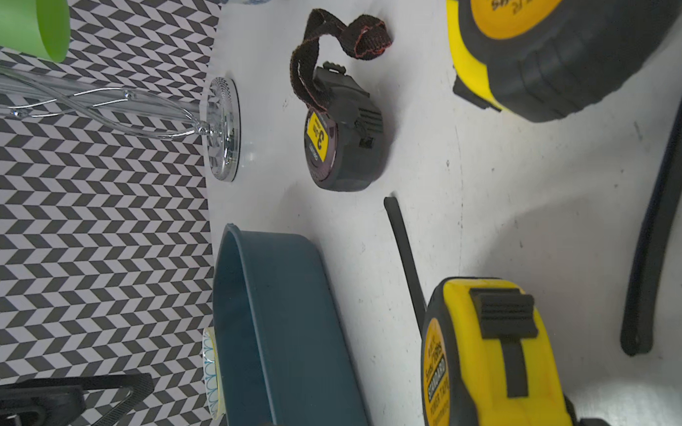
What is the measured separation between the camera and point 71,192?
71.1 centimetres

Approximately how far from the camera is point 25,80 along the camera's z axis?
0.697m

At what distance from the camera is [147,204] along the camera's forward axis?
756mm

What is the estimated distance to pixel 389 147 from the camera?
19.8 cm

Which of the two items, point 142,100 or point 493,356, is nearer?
point 493,356

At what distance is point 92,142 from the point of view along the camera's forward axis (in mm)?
744

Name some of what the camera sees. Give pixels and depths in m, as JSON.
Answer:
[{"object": "yellow-and-black tape measure", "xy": [499, 396], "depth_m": 0.072}]

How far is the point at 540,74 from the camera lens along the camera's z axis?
83 mm

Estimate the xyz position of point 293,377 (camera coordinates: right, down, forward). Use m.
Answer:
(-0.028, 0.097, 0.208)

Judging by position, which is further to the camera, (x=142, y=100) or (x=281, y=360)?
(x=142, y=100)

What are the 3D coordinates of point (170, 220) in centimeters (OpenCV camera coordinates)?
(-33.9, 2.2, 76.6)

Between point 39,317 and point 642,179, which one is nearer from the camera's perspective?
point 642,179

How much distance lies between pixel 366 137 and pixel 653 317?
0.467 feet

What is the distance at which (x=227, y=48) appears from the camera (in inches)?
21.67

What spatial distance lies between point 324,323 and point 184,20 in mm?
586

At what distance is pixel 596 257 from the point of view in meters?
0.096

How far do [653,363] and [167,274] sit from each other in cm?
79.3

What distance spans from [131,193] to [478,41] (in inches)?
30.95
